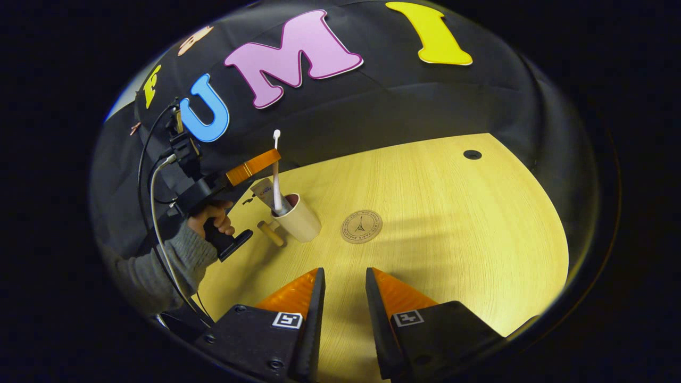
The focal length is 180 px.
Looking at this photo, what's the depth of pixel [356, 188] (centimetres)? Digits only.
46.1
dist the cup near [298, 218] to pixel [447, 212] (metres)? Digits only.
0.297
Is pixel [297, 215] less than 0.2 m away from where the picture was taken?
no
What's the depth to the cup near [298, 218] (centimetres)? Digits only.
34.0
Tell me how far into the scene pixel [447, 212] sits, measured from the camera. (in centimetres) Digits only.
28.0
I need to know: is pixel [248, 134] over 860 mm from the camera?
no
